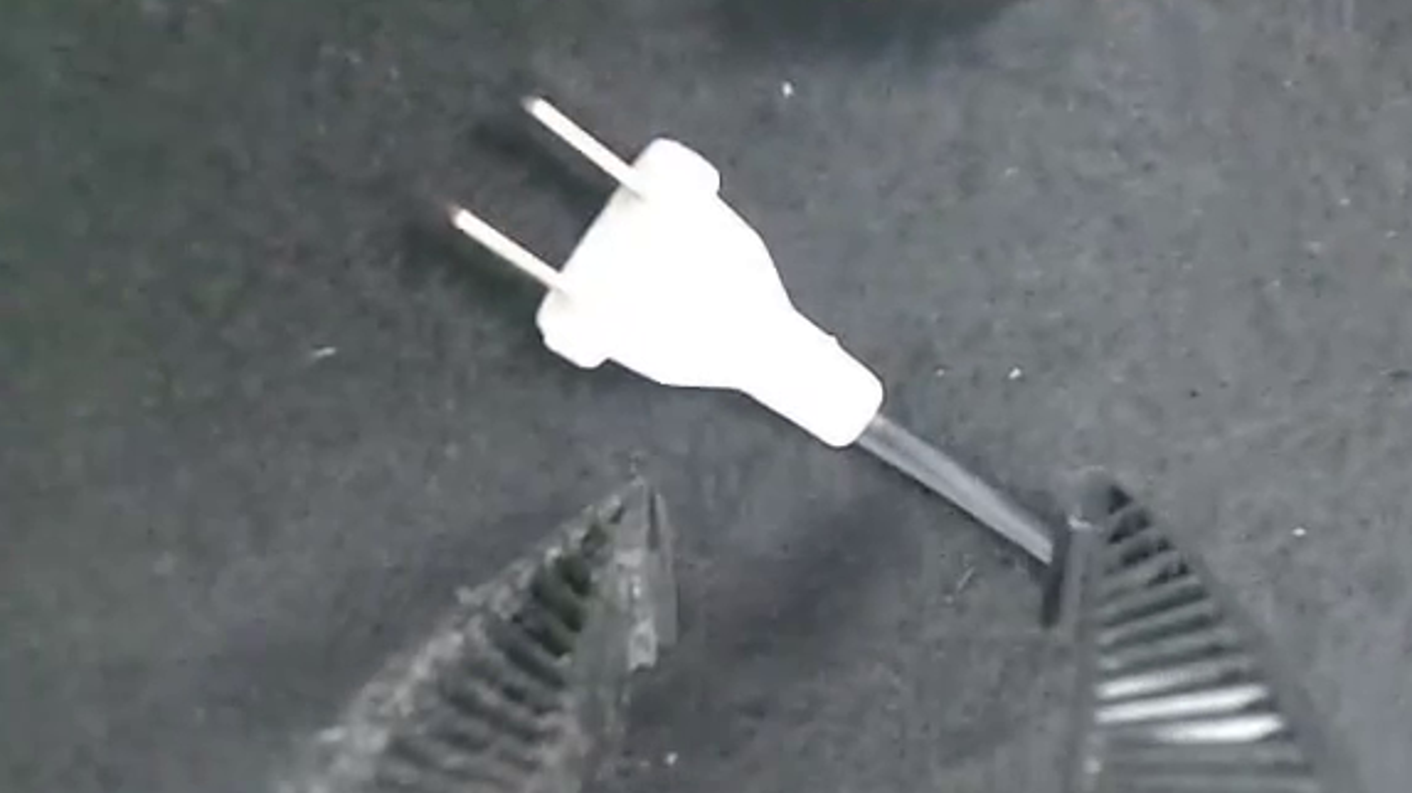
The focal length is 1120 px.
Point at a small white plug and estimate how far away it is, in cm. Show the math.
Position in the image: (671, 294)
Endpoints: (575, 363), (748, 226)
Span in pixels = sqrt((748 - 575)**2 + (363 - 226)**2) = 221 px
Real span ~ 2.4 cm
Distance = focal length * real span / span in pixels = 1120 * 2.4 / 221 = 12.2 cm
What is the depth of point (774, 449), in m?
0.136
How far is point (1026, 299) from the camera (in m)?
0.139
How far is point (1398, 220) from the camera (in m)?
0.150
